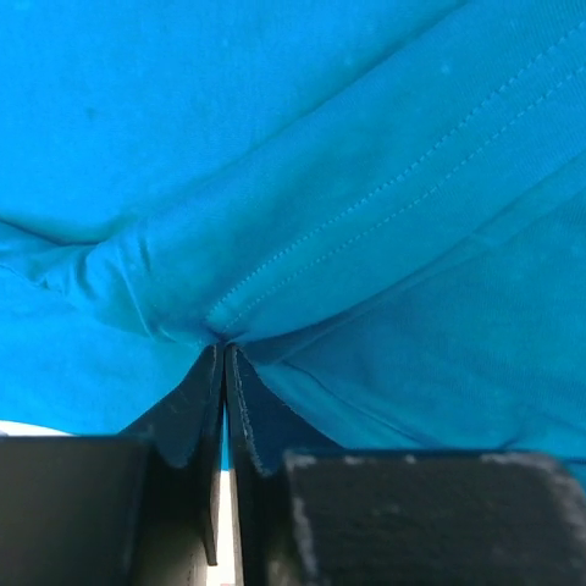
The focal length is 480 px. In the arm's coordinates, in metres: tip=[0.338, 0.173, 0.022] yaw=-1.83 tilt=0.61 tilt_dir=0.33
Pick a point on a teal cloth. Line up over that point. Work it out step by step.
Teal cloth: pixel (81, 194)
Where the gripper would land: (235, 344)
Gap right in the picture ≈ -0.054 m
Gap up in the picture ≈ 0.046 m
Picture right, in the arm's axes = (cos(yaw), sin(yaw)) = (cos(-1.83), sin(-1.83)) = (-0.256, -0.967)
Picture up, in the arm's axes = (-sin(yaw), cos(yaw)) = (0.967, -0.256)
Move = gap right · picture right + gap up · picture up = -0.054 · (-0.256, -0.967) + 0.046 · (0.967, -0.256) = (0.058, 0.040) m
Goal = tip + move = (0.338, 0.173) + (0.058, 0.040) = (0.396, 0.213) m
Length of the move = √(0.058² + 0.040²) = 0.070 m
Lined up before the move (within 0.02 m)? 0.070 ≥ 0.02, so no
